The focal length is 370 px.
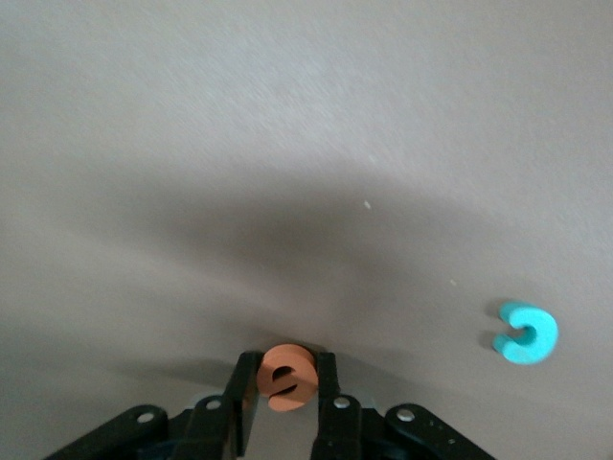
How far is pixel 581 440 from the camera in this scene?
0.551 ft

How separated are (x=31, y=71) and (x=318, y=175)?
11.1 centimetres

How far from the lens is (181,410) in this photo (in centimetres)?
16.1

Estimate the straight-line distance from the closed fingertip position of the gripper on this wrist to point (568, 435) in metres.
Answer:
0.13

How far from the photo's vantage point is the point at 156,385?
159 mm

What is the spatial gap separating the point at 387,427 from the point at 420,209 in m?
0.08

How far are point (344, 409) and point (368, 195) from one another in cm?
7.6

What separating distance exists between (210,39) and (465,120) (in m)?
0.10

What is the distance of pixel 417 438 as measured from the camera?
99mm

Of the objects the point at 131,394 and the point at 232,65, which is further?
the point at 131,394

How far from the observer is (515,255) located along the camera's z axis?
0.493ft

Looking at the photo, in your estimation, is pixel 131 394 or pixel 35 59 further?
pixel 131 394

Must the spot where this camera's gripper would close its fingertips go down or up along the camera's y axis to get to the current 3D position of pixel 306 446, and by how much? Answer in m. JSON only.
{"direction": "down", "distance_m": 0.033}

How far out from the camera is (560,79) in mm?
137

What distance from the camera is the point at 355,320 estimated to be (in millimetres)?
154

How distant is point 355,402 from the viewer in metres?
0.12

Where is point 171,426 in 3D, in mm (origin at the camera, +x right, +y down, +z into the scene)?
(-42, 59, 113)

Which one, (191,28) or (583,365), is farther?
(583,365)

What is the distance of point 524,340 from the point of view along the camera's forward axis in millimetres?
153

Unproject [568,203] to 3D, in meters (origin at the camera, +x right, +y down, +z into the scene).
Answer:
(0.103, -0.012, 0.147)

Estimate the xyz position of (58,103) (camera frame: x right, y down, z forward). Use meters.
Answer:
(-0.093, -0.048, 0.136)

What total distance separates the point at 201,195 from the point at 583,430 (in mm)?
197

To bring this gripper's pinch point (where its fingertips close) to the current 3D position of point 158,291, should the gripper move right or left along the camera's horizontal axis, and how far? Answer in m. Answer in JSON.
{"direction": "left", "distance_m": 0.051}

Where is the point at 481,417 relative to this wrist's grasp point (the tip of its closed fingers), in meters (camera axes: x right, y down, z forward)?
(0.087, 0.020, 0.000)

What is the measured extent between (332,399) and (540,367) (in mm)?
102
